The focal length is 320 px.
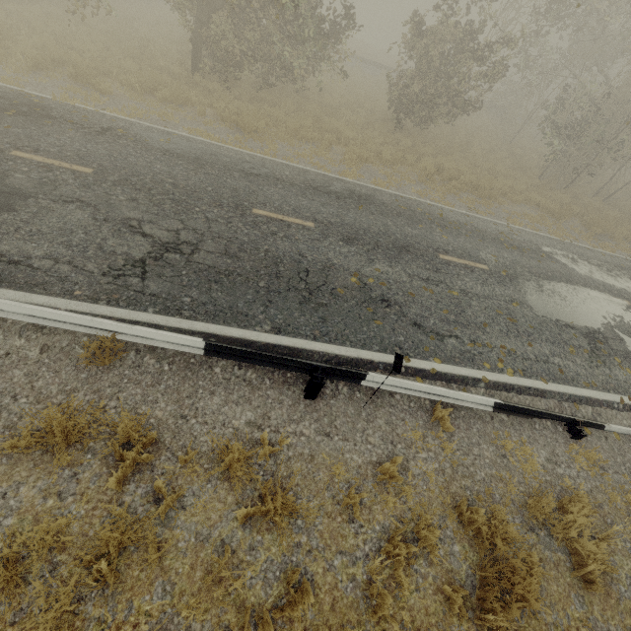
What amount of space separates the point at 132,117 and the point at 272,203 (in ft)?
18.0

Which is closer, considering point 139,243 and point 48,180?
point 139,243

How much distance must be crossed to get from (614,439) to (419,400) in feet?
13.4

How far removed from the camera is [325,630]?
3.22 meters

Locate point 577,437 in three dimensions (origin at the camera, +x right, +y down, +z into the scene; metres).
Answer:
(4.73, 2.20, 5.70)

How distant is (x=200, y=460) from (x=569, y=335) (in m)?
8.49

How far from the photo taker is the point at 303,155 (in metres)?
11.2

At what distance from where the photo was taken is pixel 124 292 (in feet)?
16.7

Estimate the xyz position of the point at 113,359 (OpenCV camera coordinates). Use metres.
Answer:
(-2.86, 0.62, 4.47)

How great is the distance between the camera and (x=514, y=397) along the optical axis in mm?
6000

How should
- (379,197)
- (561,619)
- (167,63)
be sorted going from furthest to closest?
(167,63) > (379,197) > (561,619)

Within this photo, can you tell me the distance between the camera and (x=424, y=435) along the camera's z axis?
5.00 m

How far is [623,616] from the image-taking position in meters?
4.03

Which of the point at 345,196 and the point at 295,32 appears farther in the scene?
the point at 295,32

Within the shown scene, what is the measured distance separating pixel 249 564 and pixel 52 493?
2.23 m

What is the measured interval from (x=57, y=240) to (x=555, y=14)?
2324 centimetres

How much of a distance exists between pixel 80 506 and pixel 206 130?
1071cm

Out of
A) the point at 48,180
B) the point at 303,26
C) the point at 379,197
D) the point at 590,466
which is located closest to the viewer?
the point at 590,466

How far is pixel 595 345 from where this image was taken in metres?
7.62

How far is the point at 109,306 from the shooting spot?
4.86m

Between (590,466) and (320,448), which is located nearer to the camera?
(320,448)

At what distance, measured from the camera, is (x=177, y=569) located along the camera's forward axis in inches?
126

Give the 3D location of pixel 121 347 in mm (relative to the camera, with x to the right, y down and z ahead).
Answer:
(-2624, 434, 4273)
